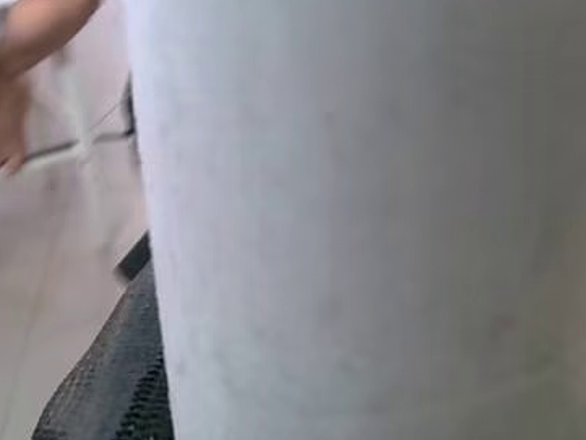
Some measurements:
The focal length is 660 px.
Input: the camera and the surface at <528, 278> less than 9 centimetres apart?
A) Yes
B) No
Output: A
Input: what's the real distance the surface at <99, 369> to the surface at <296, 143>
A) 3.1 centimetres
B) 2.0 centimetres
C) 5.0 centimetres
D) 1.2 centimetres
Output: A
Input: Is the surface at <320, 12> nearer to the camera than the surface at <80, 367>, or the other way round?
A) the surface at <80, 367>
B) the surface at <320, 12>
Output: B
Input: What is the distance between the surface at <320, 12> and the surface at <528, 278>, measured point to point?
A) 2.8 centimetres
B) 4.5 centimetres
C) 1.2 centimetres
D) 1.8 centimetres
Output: A
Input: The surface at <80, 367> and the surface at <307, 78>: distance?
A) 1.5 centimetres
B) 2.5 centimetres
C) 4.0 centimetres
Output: C
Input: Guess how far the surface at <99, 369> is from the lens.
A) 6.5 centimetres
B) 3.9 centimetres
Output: A
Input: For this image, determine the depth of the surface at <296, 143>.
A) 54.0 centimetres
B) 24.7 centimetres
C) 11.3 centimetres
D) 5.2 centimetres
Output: D
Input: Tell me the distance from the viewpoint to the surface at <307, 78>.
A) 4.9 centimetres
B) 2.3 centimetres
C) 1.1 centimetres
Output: A
